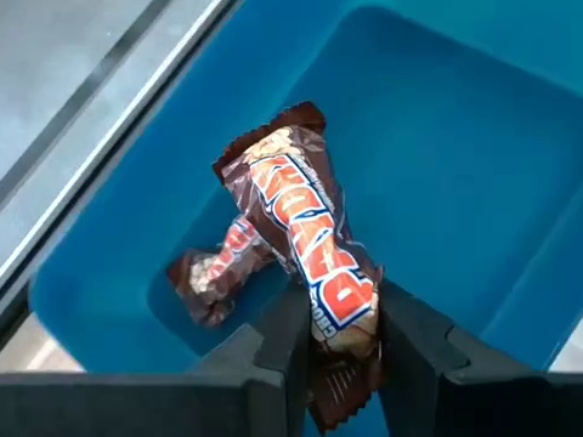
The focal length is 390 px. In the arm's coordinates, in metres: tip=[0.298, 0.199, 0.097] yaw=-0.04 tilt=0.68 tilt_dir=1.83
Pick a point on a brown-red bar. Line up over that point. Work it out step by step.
Brown-red bar: pixel (311, 248)
Spot straight below the gripper: (338, 290)
Offset right in the picture ≈ -0.002 m
Offset up in the picture ≈ 0.008 m
Picture right, in the arm's axes = (cos(yaw), sin(yaw)) = (cos(-0.04), sin(-0.04)) = (0.999, -0.040)
Picture up, in the arm's axes = (-sin(yaw), cos(yaw)) = (0.040, 0.999)
Move = offset right × picture right + offset up × picture up = -0.002 × (0.999, -0.040) + 0.008 × (0.040, 0.999) = (-0.002, 0.008) m
Target = tip + move = (0.298, 0.199) + (-0.002, 0.008) = (0.296, 0.207) m
Distance to move = √((-0.002)² + 0.008²) = 0.008 m
Lined up to begin with (within 0.02 m)? 0.008 < 0.02, so yes
